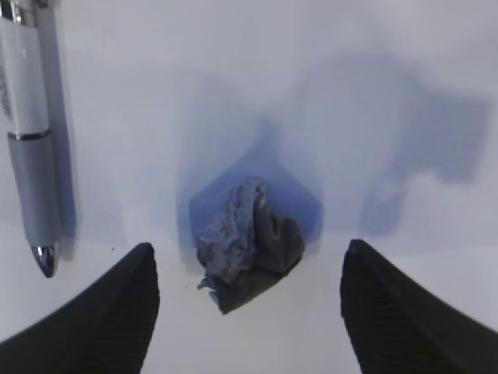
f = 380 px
Prompt: Which side would I find the pen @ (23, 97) on relative to my fingers, left or right? Answer in JSON.
Response: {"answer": "left"}

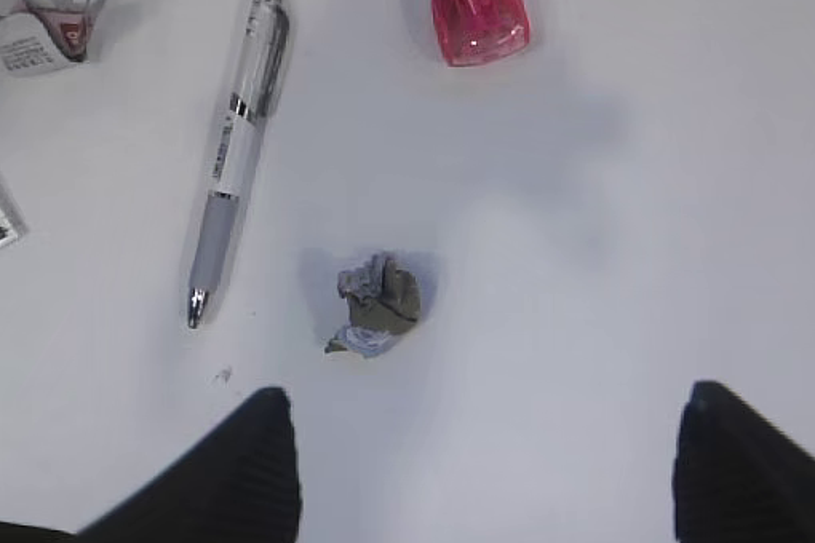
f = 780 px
Prompt: Which side would I find the pen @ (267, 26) on relative to my fingers, left or right? Answer in JSON.
Response: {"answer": "left"}

